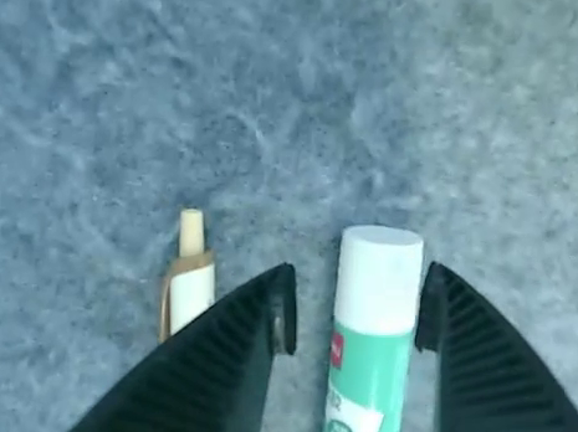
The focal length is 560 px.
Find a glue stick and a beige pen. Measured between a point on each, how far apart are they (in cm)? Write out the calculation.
Glue stick: pixel (372, 338), depth ≈ 13.5 cm
Beige pen: pixel (189, 289), depth ≈ 14.0 cm
Difference across the image ≈ 4.6 cm
Depth difference = 14.0 − 13.5 = 0.5 cm
Straight-line distance = √(difference across the image² + depth difference²) = √(4.6² + 0.5²) = 4.6 cm
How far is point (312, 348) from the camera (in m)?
0.152
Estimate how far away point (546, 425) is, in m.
0.083
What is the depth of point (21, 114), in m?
0.140
